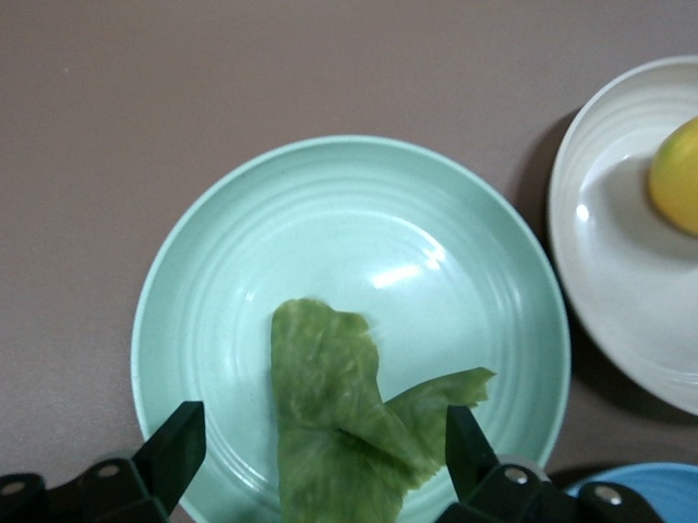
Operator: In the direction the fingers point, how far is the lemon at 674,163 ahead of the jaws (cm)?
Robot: approx. 6.1 centimeters
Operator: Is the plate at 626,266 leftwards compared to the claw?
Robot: no
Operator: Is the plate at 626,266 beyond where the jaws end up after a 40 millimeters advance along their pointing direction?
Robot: yes
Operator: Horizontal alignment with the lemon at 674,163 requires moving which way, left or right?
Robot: right
